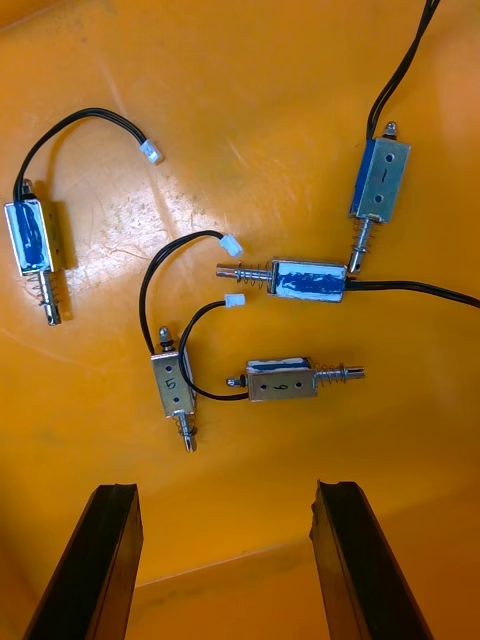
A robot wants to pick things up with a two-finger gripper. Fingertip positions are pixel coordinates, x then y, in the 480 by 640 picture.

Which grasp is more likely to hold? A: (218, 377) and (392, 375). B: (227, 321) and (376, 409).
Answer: A

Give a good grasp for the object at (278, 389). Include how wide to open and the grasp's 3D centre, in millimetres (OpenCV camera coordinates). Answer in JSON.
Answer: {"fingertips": [[304, 337], [305, 410]], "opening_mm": 35, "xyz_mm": [34, 29, 179]}

